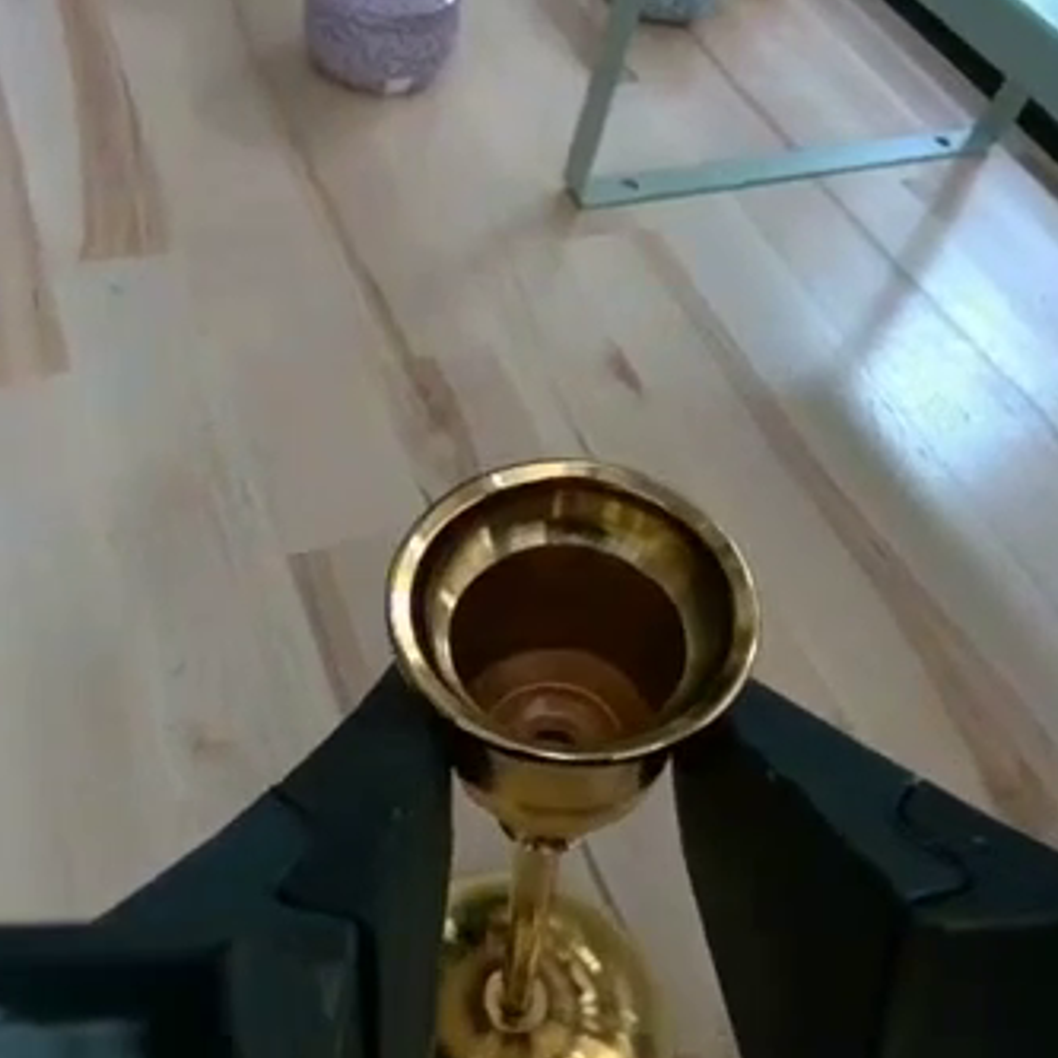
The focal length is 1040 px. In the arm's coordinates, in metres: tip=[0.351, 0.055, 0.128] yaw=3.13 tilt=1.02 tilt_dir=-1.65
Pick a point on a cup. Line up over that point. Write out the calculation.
Cup: pixel (560, 802)
Where the gripper would land: (578, 713)
Offset right in the picture ≈ -0.004 m
Offset up in the picture ≈ -0.014 m
Picture right, in the arm's axes = (cos(yaw), sin(yaw)) = (cos(3.13), sin(3.13)) = (-1.000, 0.012)
Picture up, in the arm's axes = (-sin(yaw), cos(yaw)) = (-0.012, -1.000)
Move = offset right · picture right + offset up · picture up = -0.004 · (-1.000, 0.012) + (-0.014) · (-0.012, -1.000) = (0.004, 0.014) m
Target = tip + move = (0.351, 0.055) + (0.004, 0.014) = (0.355, 0.069) m
Distance to move = √(0.004² + 0.014²) = 0.015 m
Lined up before moving (within 0.02 m)? 0.015 < 0.02, so yes
